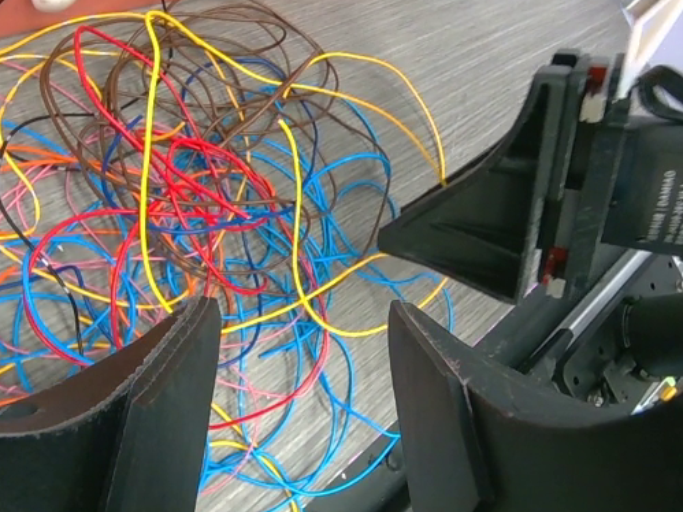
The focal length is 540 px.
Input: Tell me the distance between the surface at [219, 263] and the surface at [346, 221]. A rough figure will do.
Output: 9 centimeters.
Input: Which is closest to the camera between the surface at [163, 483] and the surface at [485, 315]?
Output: The surface at [163, 483].
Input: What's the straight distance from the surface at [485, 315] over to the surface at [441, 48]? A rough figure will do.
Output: 20 centimeters.
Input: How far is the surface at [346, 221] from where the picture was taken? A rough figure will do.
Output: 33 centimeters.
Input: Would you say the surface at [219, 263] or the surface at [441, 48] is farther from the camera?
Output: The surface at [441, 48].
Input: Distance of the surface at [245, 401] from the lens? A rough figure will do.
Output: 27 centimeters.
